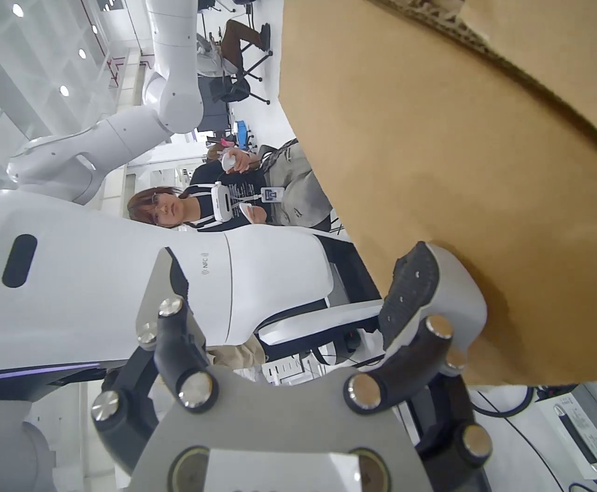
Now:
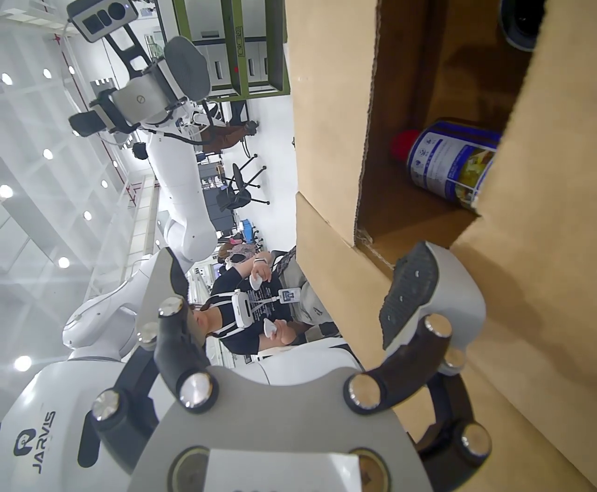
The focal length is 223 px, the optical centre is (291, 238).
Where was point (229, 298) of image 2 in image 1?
[209, 190]
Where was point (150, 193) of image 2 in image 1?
[134, 72]
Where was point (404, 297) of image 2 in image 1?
on the gripper
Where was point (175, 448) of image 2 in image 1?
on the gripper
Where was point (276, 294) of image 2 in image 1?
[258, 192]
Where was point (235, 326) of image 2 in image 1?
[213, 219]
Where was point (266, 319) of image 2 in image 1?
[245, 215]
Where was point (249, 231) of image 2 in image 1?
[243, 135]
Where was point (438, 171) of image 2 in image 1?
out of view
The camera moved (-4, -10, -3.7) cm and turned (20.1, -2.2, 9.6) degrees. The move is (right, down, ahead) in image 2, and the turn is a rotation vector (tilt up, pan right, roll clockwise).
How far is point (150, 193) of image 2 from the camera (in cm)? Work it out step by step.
Same point in image 1: (134, 72)
Lens distortion: too large to triangulate
Estimated depth ≈ 574.3 cm
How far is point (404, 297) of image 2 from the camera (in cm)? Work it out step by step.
Same point in image 1: it moves with the camera, so can't triangulate
Estimated depth ≈ 8.6 cm
